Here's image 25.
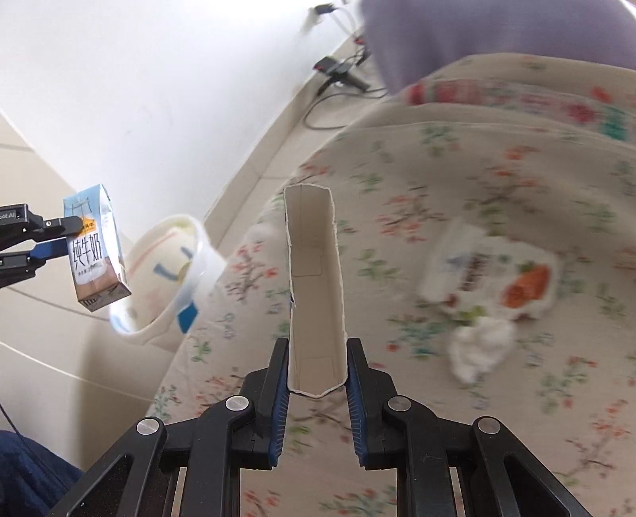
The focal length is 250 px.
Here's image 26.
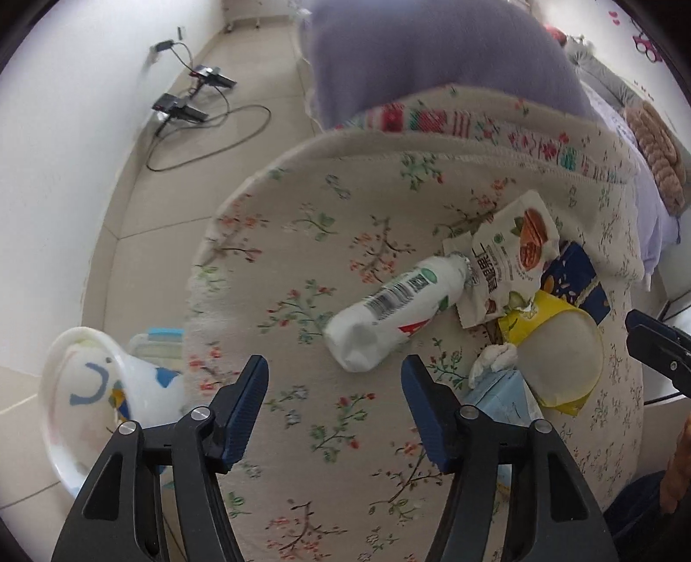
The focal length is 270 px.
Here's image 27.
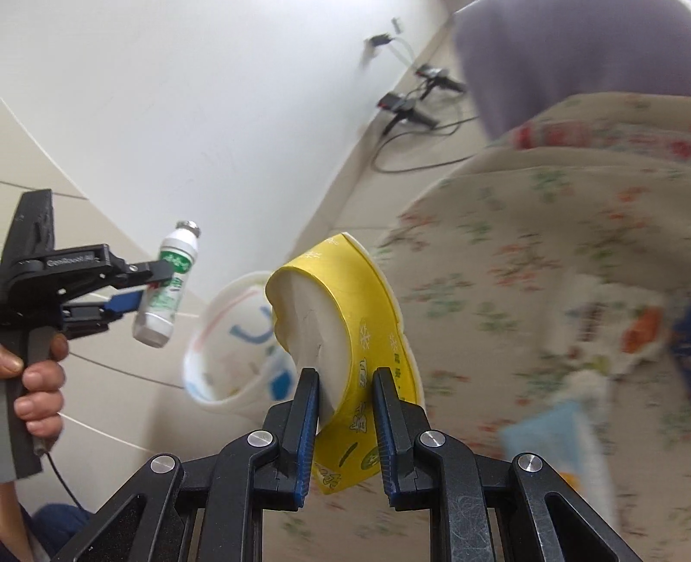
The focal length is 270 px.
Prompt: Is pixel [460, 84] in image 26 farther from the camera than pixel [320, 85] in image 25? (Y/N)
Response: N

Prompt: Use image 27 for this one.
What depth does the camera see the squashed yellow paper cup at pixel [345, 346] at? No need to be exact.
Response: 0.11 meters

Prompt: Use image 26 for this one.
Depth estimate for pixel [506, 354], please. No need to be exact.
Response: 0.16 meters

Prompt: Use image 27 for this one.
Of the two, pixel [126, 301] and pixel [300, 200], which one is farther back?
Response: Pixel [300, 200]

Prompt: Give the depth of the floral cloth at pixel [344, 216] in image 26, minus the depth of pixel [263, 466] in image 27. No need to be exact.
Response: 0.14 meters

